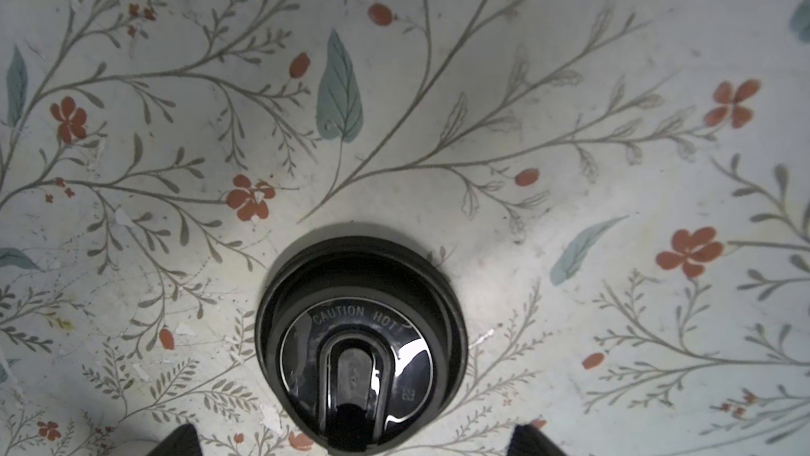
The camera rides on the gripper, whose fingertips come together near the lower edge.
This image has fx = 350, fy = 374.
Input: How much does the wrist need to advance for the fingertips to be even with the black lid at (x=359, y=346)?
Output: 4.2 cm
